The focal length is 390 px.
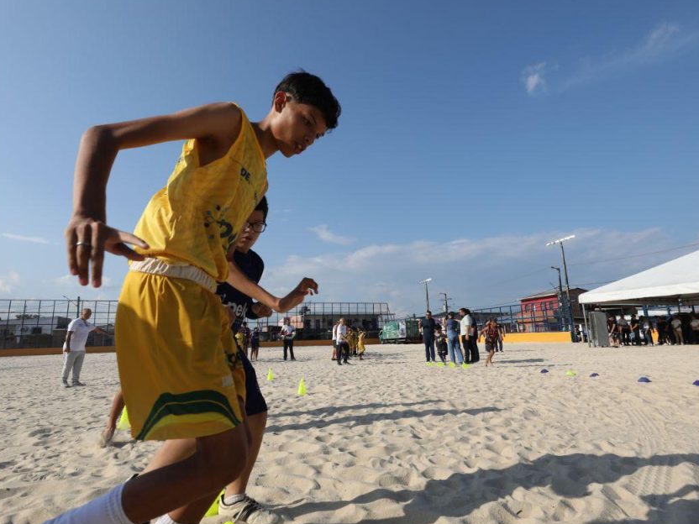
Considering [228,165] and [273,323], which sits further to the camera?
[273,323]

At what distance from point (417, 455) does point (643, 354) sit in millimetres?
14114

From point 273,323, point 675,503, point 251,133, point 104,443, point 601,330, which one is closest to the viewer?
point 251,133

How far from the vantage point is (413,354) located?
18922 millimetres

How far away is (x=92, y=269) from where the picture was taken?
1014 mm

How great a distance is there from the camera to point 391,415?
16.2 ft

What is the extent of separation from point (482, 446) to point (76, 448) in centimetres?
376

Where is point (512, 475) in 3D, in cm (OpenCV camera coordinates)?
(115, 151, 273)

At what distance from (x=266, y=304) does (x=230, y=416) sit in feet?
3.56

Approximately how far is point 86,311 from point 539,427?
851cm

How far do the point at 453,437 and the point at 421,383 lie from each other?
432cm

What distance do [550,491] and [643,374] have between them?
24.1 ft

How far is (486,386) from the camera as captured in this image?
7153mm

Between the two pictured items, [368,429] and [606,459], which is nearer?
[606,459]

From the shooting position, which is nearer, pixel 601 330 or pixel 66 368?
pixel 66 368

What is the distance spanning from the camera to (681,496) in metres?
2.34

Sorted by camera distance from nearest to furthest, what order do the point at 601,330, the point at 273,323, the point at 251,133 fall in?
1. the point at 251,133
2. the point at 601,330
3. the point at 273,323

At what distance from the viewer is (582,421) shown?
14.0 feet

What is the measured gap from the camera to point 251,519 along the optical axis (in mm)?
2080

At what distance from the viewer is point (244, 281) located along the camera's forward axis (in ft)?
7.18

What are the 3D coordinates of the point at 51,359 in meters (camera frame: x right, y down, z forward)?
(-16.29, 5.38, 21.72)

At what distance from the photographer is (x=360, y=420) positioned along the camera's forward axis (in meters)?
4.73

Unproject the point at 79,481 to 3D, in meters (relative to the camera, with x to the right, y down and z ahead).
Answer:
(-1.93, 1.57, 2.81)
